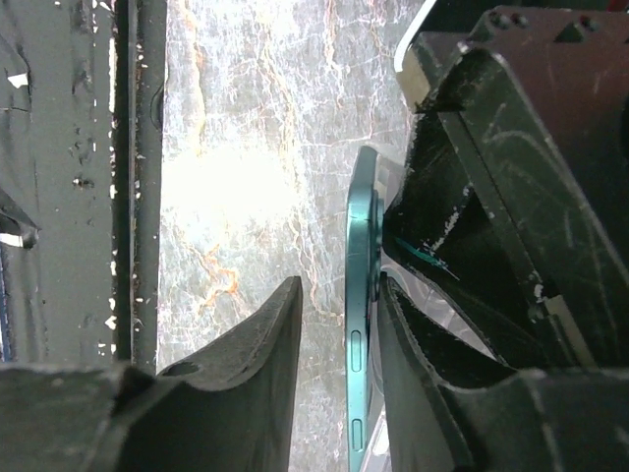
From where the camera stands, is the slim teal phone at pixel (359, 324) or the spot at pixel (316, 392) closer?
=> The slim teal phone at pixel (359, 324).
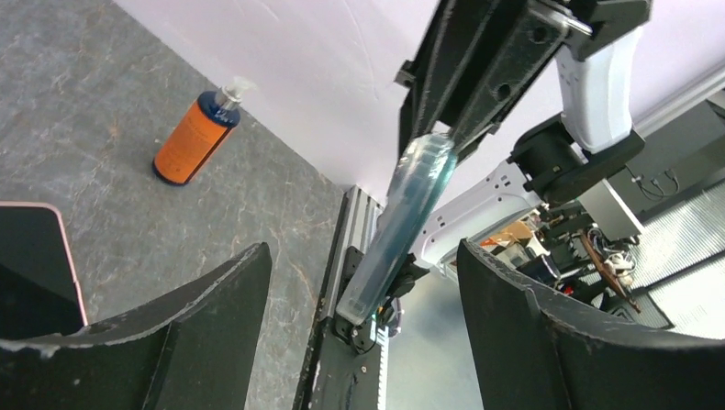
From where the camera stands, is the cased phone at pixel (403, 223) or the spot at pixel (511, 65) closer?
=> The cased phone at pixel (403, 223).
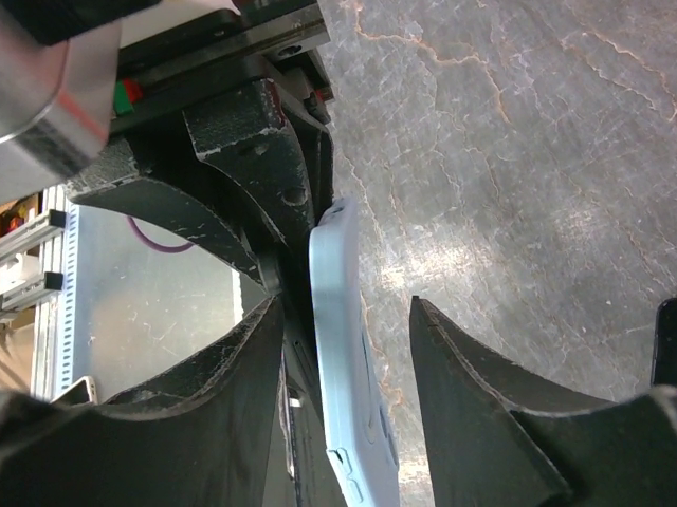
From where the camera stands, is the spot at pixel (180, 301) or the case at pixel (345, 359) closer?
=> The case at pixel (345, 359).
